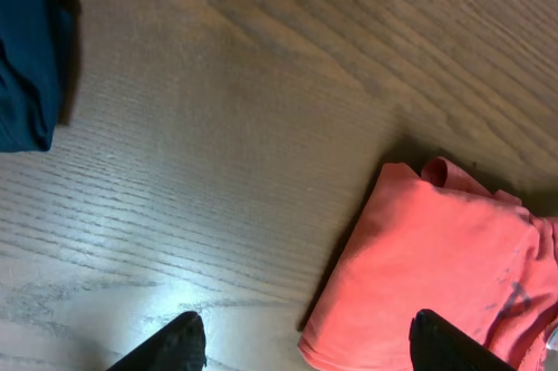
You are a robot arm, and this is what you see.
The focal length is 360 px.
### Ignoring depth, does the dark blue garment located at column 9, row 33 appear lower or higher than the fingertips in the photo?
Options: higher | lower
higher

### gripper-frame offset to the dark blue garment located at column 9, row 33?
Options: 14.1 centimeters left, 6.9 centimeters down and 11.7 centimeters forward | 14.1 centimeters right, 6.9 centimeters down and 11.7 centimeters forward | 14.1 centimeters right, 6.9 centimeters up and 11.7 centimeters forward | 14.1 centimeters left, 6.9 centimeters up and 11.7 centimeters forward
14.1 centimeters left, 6.9 centimeters up and 11.7 centimeters forward

